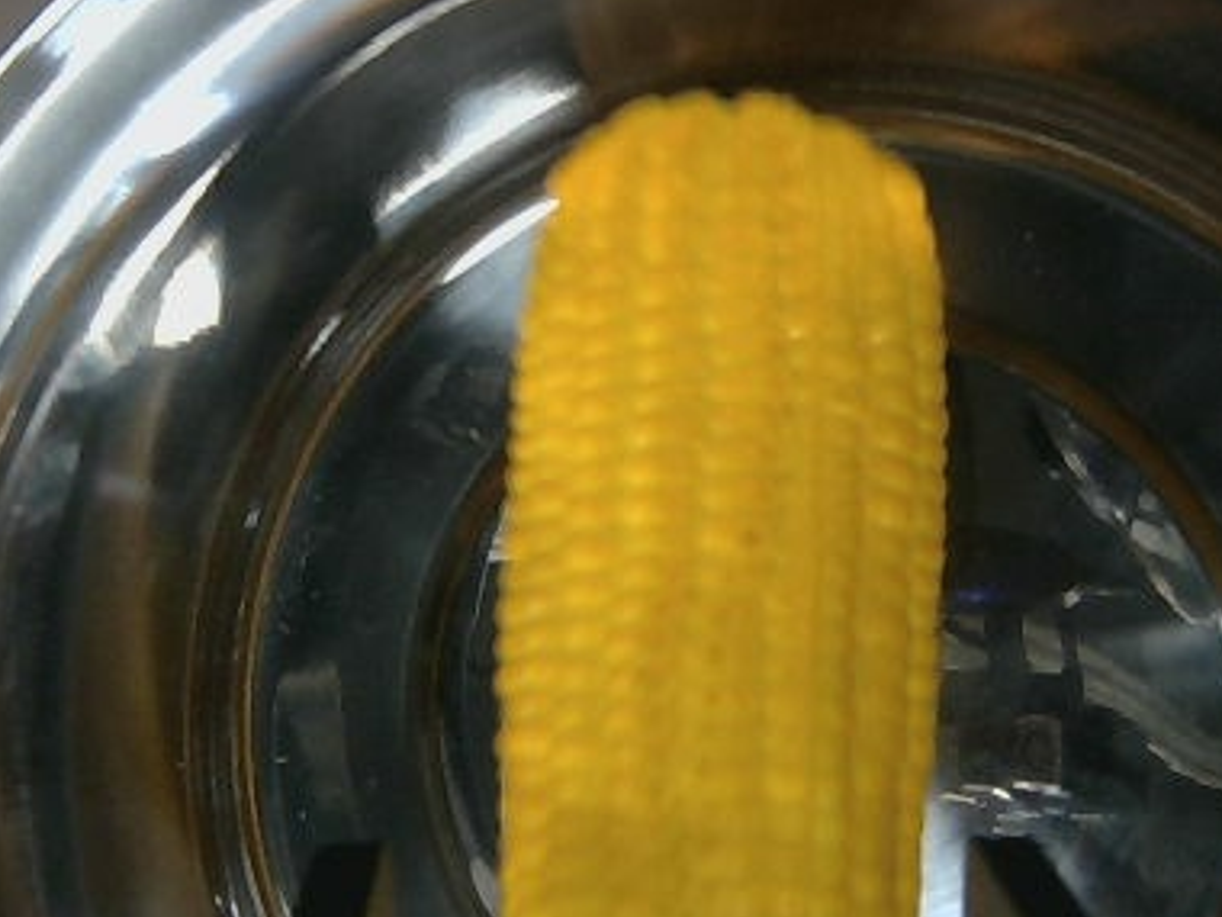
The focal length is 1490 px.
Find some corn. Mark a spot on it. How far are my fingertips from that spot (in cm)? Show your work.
Where the fingertips would meet: at (670, 916), depth ≈ 16.0 cm
Corn: at (728, 423), depth ≈ 18.5 cm
Ahead = object depth − fingertip depth = 18.5 − 16.0 = 2.5 cm
Right of the fingertips ≈ 0.9 cm
Down from the fingertips ≈ -5.2 cm
Distance = √(ahead² + right² + down²) = √(2.5² + 0.9² + (-5.2)²) = 5.8 cm
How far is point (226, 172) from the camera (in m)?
0.190
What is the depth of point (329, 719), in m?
0.238
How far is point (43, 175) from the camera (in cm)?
17.7
